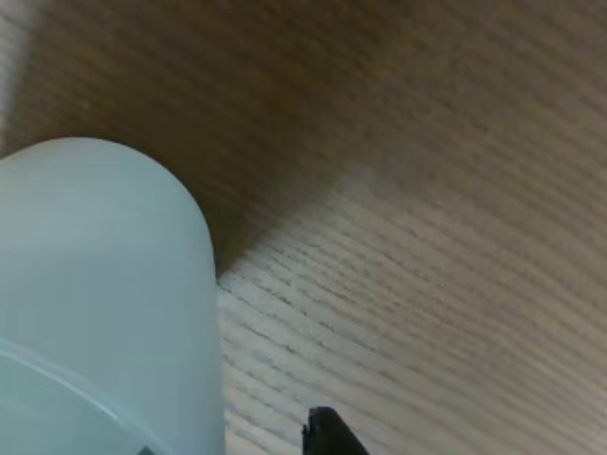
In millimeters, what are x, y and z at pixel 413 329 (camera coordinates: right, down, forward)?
(28, 27, 161)

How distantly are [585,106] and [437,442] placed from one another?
100 mm

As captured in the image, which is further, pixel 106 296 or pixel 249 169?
pixel 249 169

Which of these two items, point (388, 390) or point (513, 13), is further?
point (388, 390)

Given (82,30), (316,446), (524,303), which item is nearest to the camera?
(316,446)

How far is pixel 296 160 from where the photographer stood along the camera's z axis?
13.9 centimetres

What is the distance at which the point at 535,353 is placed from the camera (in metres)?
0.166

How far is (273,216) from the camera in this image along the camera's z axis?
0.476ft

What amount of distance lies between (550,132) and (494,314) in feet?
0.158

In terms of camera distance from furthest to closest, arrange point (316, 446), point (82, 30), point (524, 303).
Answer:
point (524, 303)
point (82, 30)
point (316, 446)

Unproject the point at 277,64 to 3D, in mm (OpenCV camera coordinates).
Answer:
(-6, -35, 129)

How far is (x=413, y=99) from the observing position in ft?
0.440

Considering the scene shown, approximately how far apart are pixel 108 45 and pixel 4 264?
0.067m

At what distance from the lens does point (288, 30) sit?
12.6 cm

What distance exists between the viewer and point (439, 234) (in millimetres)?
149

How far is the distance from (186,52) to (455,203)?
7.1 centimetres

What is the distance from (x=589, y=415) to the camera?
176 mm

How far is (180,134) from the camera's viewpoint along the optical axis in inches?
5.32

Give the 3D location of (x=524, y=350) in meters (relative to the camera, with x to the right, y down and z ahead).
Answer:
(0.057, 0.032, 0.165)

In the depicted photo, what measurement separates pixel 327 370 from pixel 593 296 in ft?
0.228

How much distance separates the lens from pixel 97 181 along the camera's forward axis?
0.114m
